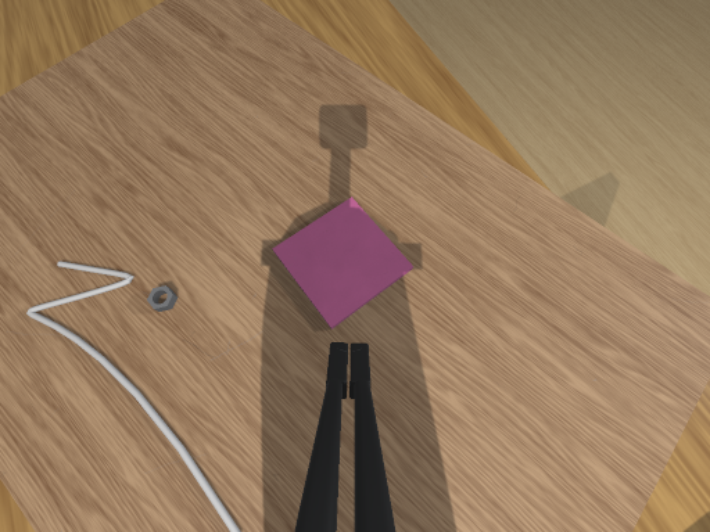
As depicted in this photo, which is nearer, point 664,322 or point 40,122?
point 664,322

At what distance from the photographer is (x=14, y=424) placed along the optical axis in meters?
0.232

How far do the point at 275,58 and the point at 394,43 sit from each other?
12.4 cm

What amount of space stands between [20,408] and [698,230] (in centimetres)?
171.8

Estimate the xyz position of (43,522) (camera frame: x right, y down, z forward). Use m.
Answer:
(-0.187, 0.154, 0.213)

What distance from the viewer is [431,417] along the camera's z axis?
9.32 inches

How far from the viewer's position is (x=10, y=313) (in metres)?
0.259

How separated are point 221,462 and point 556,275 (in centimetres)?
27.4

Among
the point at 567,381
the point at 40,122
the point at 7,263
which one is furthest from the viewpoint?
the point at 40,122

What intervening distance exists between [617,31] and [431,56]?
72.13 inches

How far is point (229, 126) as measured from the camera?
325 mm

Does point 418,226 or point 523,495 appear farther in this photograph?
point 418,226

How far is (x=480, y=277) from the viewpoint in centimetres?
27.4

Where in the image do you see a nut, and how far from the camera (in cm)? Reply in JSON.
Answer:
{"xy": [156, 297], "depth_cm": 26.1}

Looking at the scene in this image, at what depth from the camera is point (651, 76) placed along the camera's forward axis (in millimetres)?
1477

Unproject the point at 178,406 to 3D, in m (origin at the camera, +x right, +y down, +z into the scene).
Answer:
(-0.118, 0.094, 0.238)

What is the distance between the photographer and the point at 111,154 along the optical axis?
312 millimetres

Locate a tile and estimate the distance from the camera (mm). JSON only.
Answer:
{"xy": [341, 261], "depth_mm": 271}

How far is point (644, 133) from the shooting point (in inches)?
53.76
